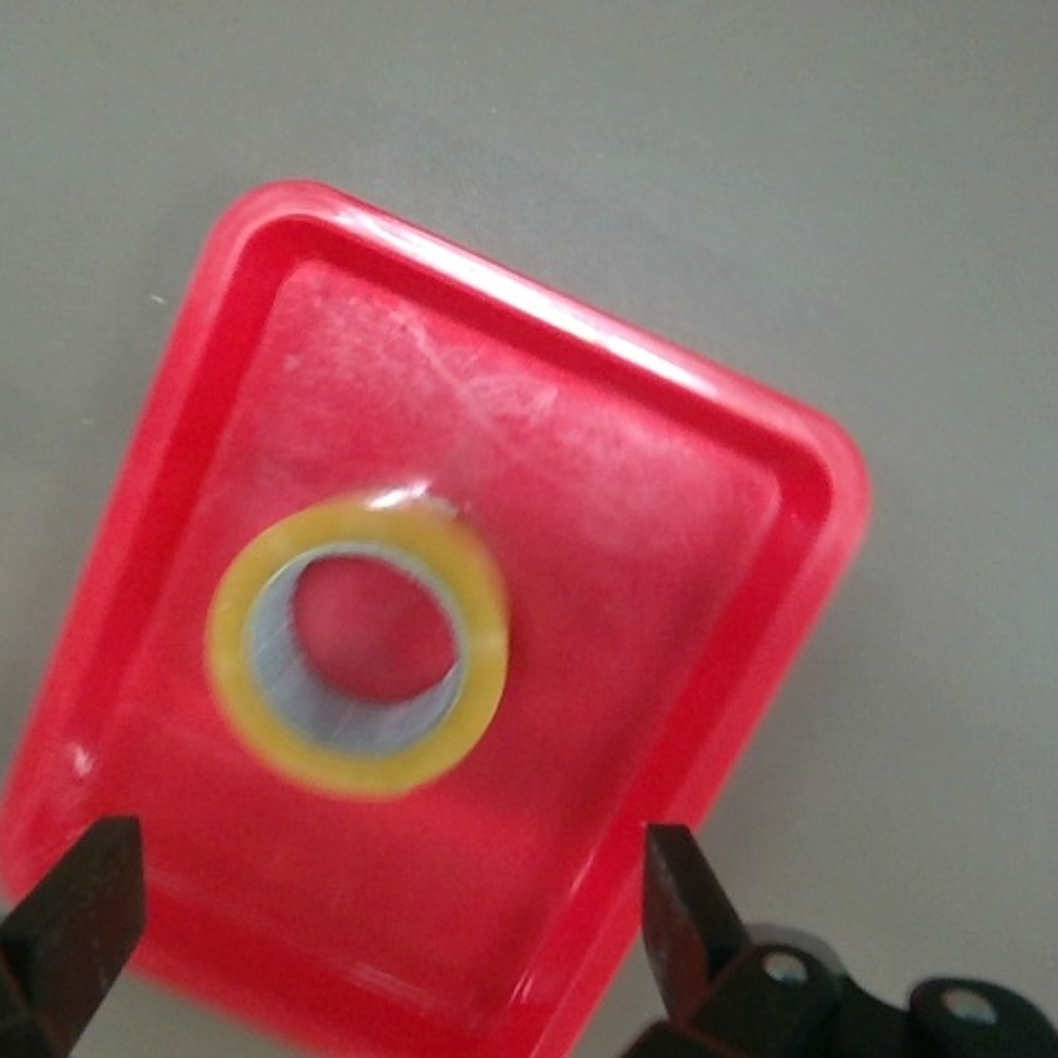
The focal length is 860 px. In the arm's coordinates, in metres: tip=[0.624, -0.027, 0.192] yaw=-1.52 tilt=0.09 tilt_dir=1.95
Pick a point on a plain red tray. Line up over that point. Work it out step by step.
Plain red tray: pixel (668, 512)
Spot straight below the gripper: (460, 635)
Offset right in the image ≈ 0.080 m
Offset up in the image ≈ 0.040 m
Image right, in the arm's axes = (cos(yaw), sin(yaw)) = (cos(-1.52), sin(-1.52)) = (0.051, -0.999)
Image up, in the arm's axes = (-sin(yaw), cos(yaw)) = (0.999, 0.051)
Move = offset right × image right + offset up × image up = 0.080 × (0.051, -0.999) + 0.040 × (0.999, 0.051) = (0.044, -0.078) m
New position = tip + move = (0.624, -0.027) + (0.044, -0.078) = (0.668, -0.105) m
Distance to move = √(0.044² + (-0.078)²) = 0.090 m
Lined up to begin with (within 0.02 m)? 0.090 ≥ 0.02, so no
